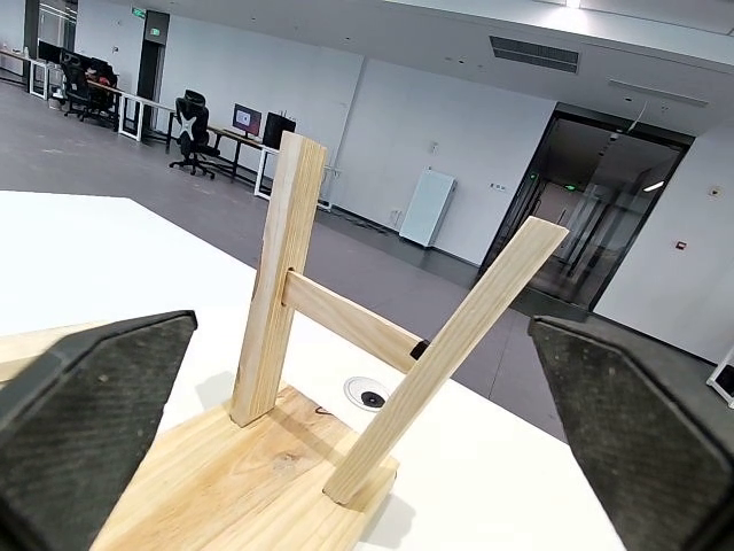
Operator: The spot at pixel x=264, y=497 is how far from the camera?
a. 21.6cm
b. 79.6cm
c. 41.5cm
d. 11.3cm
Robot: a
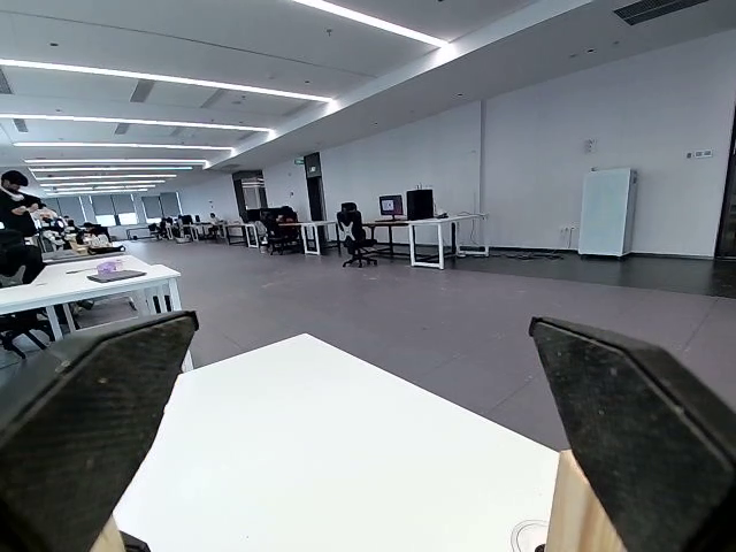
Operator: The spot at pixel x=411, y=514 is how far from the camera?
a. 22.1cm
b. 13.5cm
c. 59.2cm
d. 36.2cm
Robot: d
